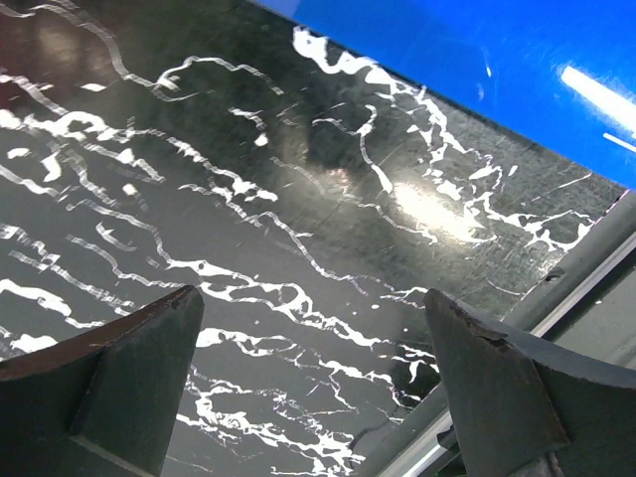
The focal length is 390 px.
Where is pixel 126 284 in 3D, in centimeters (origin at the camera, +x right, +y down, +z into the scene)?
(-13.7, 3.0, 27.3)

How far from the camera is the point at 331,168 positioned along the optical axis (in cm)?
22.3

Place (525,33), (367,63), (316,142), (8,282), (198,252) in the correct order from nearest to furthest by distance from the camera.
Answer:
(525,33) < (367,63) < (316,142) < (198,252) < (8,282)

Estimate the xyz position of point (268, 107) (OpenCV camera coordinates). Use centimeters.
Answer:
(-2.7, -7.3, 20.9)

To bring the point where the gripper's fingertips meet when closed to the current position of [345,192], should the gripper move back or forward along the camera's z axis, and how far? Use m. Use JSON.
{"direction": "forward", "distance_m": 0.080}

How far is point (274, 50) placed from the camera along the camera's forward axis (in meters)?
0.195

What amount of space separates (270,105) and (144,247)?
0.422 feet

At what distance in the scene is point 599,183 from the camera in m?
0.217

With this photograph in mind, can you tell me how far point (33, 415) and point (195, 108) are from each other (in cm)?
18.3

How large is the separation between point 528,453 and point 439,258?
176 millimetres

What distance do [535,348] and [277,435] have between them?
0.307 metres

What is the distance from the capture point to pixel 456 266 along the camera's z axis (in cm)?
24.8

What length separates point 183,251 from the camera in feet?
0.842

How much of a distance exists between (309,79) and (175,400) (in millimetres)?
162

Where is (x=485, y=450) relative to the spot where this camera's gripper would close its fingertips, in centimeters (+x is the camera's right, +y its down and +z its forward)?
(4.3, 3.3, -5.3)

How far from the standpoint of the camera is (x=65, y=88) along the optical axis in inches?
8.32

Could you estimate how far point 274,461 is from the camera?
360mm

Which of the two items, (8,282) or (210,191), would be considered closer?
(210,191)

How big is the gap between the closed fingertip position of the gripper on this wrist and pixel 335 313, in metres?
0.128

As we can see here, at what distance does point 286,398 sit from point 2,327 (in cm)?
23.1

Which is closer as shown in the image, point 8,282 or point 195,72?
point 195,72

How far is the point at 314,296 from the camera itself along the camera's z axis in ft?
0.875

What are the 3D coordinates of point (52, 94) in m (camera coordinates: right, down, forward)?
(-0.149, -0.082, 0.213)

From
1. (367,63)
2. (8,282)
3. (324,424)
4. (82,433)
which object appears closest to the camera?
(82,433)

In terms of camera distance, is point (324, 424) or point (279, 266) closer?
point (279, 266)

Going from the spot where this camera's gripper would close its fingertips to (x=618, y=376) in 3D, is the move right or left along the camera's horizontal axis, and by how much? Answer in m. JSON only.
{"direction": "right", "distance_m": 0.054}

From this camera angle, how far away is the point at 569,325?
0.262 meters
